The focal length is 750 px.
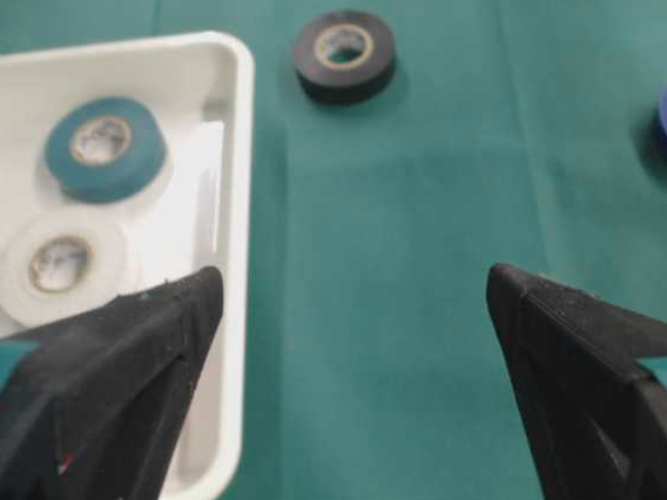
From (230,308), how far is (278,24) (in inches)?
9.51

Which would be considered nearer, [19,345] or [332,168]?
[19,345]

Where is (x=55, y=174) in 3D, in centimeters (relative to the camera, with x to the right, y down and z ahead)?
(-16.8, -4.6, 45.2)

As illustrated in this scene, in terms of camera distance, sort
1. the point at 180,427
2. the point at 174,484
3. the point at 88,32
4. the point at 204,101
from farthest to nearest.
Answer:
the point at 88,32, the point at 204,101, the point at 174,484, the point at 180,427

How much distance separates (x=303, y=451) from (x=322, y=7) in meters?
0.312

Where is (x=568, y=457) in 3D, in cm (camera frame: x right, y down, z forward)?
(4.0, 3.6, 12.8)

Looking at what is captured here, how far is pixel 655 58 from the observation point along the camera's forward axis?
47.0cm

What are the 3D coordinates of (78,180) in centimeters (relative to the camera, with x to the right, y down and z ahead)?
(-15.3, -4.2, 44.7)

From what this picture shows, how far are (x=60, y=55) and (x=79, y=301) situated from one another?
0.549 feet

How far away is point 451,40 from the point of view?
0.497m

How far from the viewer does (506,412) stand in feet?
1.214

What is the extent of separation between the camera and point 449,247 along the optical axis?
42.0 cm

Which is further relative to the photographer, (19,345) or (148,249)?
(148,249)

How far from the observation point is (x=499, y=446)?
14.26 inches

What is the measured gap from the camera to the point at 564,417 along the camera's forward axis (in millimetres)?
133

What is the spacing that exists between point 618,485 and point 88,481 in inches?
3.45

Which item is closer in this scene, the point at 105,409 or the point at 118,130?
the point at 105,409

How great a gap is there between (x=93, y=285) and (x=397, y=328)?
167 mm

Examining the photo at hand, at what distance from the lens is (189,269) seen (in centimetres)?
43.1

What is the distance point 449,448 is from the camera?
0.364 meters

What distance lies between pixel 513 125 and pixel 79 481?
386 millimetres

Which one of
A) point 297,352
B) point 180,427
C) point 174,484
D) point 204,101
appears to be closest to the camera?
point 180,427

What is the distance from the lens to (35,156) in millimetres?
485
